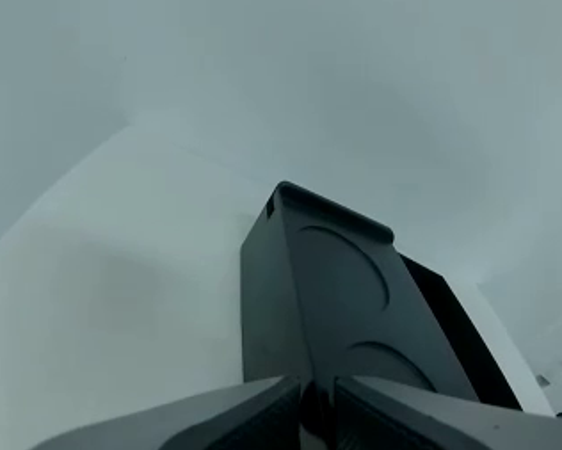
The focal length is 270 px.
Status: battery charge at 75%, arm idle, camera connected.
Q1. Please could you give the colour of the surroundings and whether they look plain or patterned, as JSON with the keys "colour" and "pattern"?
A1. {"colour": "white", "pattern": "plain"}

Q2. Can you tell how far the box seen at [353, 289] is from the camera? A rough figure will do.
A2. about 6 in

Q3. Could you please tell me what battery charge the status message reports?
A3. 75% battery charge

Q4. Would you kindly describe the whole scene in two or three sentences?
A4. A dark grey, box-like object with curved markings on its face stands against plain, pale surroundings, with a black area along its right side. The two fingers of a gripper reach in from the bottom of the view. The lighting is dim and the rest of the scene is mostly bare.

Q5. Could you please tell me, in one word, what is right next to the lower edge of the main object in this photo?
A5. Gripper

